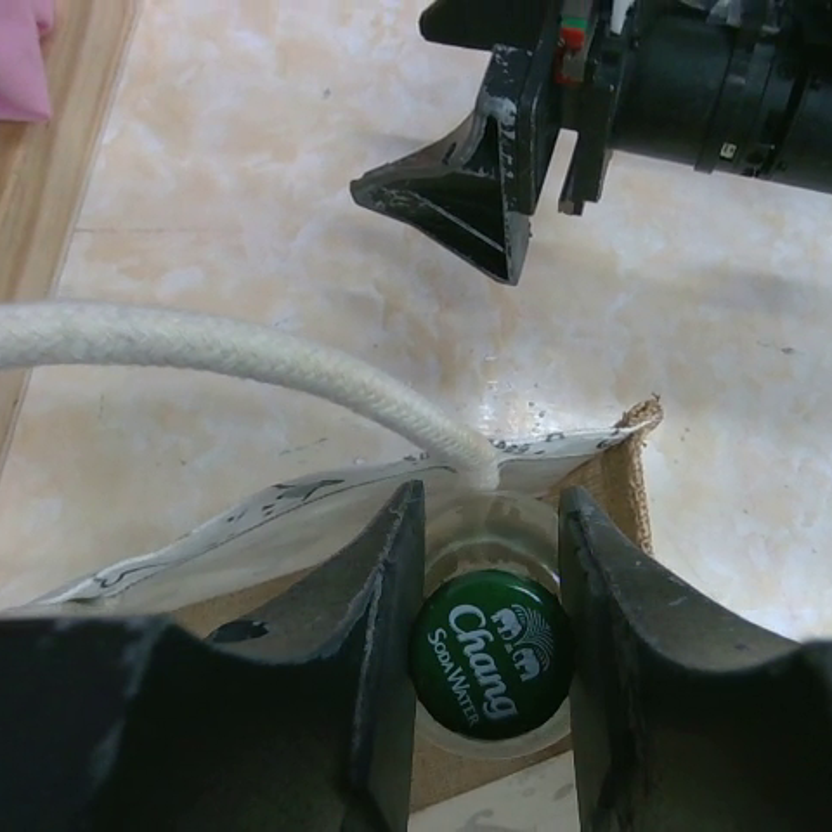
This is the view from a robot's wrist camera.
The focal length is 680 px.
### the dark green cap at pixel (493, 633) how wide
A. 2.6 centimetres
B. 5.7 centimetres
A

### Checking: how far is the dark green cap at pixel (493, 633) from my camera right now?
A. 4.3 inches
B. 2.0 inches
A

